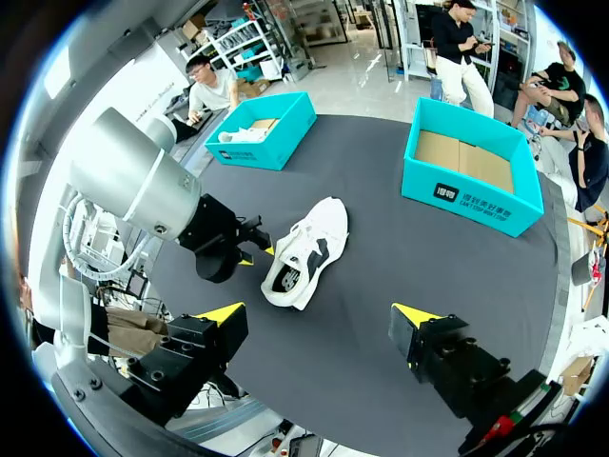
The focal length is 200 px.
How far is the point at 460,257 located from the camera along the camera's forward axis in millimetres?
385

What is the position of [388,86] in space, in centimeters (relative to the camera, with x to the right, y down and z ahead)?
(90.3, -193.2, 197.0)

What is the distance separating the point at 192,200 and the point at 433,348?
25.7 centimetres

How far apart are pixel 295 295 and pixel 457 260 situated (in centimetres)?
37.7

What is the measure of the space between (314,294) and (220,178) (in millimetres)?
632

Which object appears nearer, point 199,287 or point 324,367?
point 324,367

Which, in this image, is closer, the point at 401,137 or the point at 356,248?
the point at 356,248

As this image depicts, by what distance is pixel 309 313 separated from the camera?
442 mm

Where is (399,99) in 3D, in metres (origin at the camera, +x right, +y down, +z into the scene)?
(0.930, -1.574, 1.815)

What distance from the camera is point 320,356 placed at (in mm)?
394

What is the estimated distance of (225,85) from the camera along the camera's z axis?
1.27 metres

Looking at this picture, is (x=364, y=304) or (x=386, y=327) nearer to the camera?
(x=386, y=327)

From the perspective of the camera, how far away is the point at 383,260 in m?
0.44

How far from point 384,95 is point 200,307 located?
2.62 meters

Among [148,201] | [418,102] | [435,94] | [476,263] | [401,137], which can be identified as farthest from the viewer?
[435,94]

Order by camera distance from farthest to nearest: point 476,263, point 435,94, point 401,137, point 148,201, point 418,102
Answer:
point 435,94
point 401,137
point 418,102
point 476,263
point 148,201

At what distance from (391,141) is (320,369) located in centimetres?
68.0

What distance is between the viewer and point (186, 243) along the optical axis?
0.791ft

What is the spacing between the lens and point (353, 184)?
1.786ft

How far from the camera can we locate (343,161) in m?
0.59

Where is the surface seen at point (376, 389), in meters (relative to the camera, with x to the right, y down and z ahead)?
(0.124, 0.341, 0.328)

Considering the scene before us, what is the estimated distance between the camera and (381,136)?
1.935ft

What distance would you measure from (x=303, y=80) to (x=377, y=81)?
1270mm
